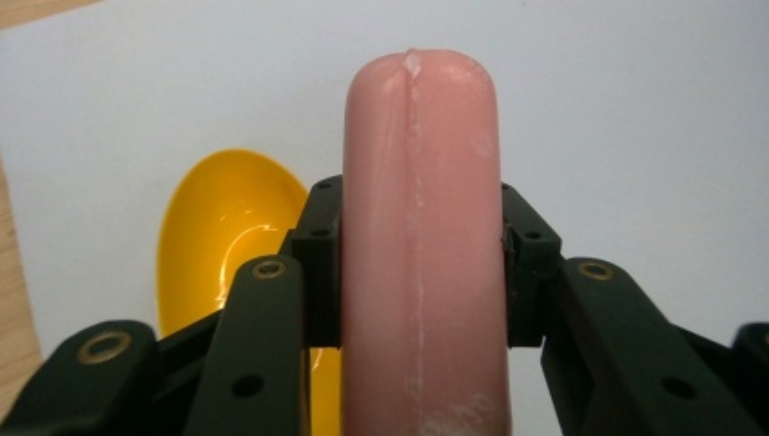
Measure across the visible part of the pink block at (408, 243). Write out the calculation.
Actual span ≈ 3.3 cm
Endpoints: (343, 243), (501, 243)
Span in the image = 501 - 343 = 158 px
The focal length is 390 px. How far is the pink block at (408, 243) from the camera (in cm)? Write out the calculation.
Distance = focal length · actual span / span in the image = 390 · 3.3 / 158 = 8.1 cm
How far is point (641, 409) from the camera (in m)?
0.05
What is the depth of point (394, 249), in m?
0.08
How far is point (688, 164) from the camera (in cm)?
25.0
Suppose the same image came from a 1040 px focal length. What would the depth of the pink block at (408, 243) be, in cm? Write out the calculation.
Distance = focal length · actual span / span in the image = 1040 · 3.3 / 158 = 21.7 cm
